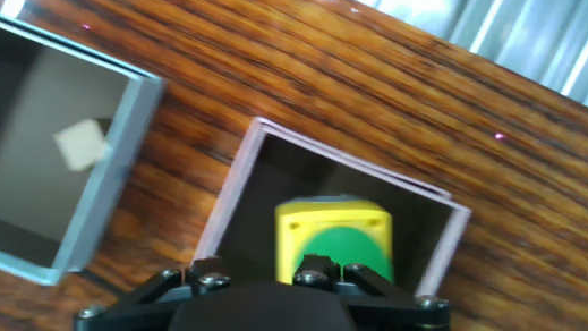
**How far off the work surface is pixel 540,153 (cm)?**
0.0 centimetres

